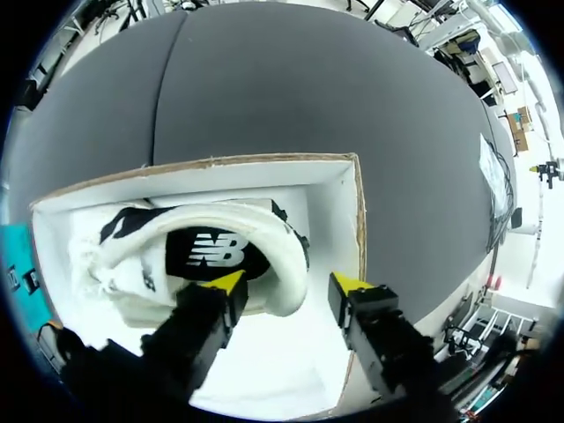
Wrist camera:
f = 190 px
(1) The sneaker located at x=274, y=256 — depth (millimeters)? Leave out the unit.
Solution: 92
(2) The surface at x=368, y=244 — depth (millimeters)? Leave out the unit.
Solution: 227
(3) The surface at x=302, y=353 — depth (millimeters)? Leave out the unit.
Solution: 208
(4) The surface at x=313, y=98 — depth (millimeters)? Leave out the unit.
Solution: 207
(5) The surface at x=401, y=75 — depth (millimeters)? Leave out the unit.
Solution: 242
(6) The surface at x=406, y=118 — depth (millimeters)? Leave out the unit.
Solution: 240
